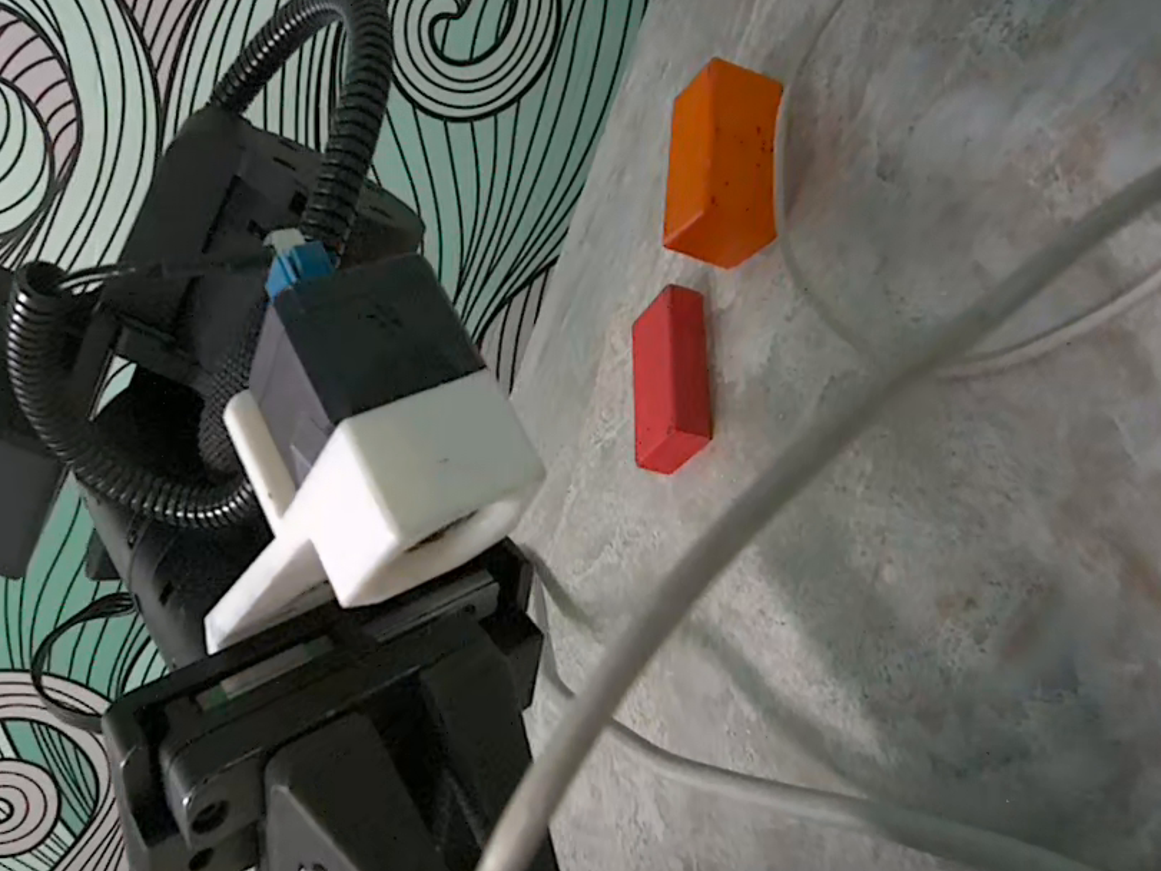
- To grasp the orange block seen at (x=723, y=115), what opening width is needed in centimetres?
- 3.4 cm.
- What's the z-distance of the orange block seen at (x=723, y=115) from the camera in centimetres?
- 32.7 cm.
